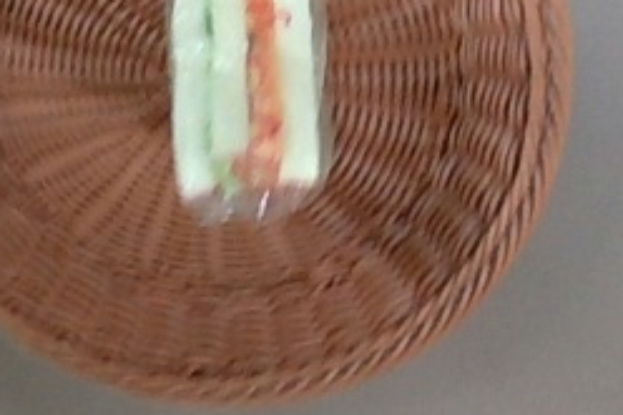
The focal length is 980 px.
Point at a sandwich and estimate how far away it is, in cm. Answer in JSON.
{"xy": [244, 28], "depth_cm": 34.1}
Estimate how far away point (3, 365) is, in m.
0.520
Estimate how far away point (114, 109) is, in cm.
44.7
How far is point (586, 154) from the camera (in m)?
0.433
